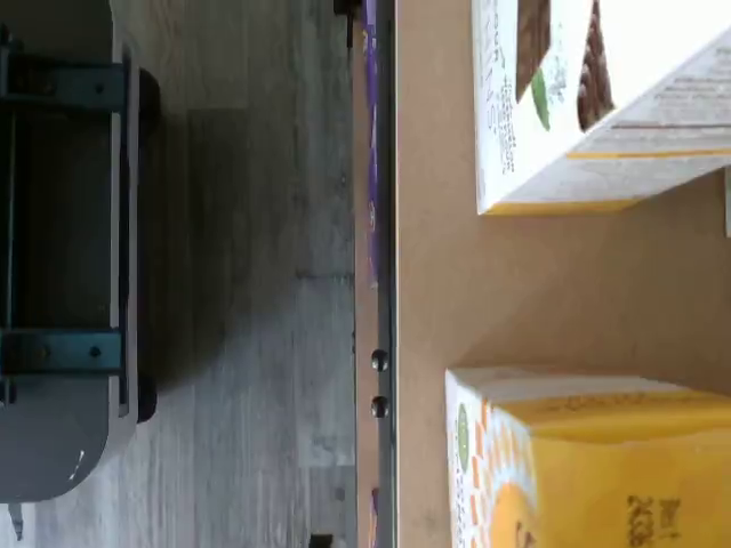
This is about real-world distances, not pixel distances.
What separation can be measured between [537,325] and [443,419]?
0.05 m

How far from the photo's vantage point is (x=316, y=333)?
99.2 centimetres

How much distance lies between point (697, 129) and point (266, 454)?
904mm

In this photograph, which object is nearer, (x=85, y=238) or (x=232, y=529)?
(x=85, y=238)

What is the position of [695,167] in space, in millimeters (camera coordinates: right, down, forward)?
(83, -31, 180)

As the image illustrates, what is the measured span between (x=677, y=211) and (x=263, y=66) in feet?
2.80

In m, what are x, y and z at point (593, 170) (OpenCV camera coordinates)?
(0.057, -0.030, 0.180)

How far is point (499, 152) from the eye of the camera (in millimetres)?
213

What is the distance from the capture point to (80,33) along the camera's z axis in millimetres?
651

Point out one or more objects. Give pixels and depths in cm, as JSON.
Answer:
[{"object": "white carton", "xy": [594, 103], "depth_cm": 13.5}]

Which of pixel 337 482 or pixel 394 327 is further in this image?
pixel 337 482

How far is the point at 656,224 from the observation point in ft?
0.85

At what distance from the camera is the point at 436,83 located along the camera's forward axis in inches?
10.21

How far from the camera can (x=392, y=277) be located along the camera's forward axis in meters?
0.27

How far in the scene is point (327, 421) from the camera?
984 mm

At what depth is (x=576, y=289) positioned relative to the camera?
0.844 feet

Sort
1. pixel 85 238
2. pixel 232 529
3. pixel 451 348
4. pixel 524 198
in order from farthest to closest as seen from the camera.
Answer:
pixel 232 529, pixel 85 238, pixel 451 348, pixel 524 198

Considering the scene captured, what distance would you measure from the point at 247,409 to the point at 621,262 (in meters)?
0.79
